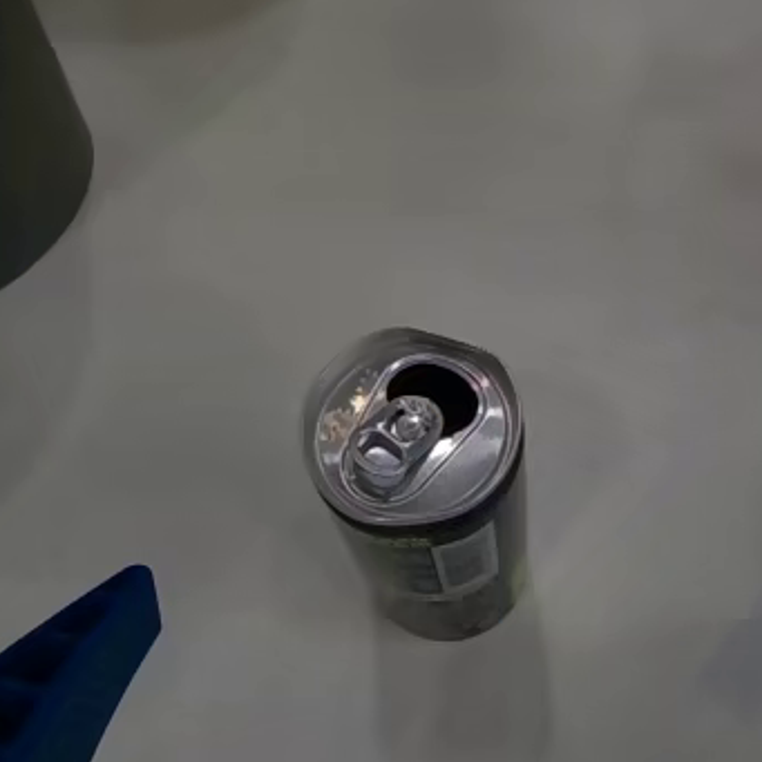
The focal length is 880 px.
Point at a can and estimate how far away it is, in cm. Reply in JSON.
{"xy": [423, 479], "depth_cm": 20.2}
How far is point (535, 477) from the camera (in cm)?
31.2
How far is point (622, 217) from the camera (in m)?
0.374
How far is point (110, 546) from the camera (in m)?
0.304
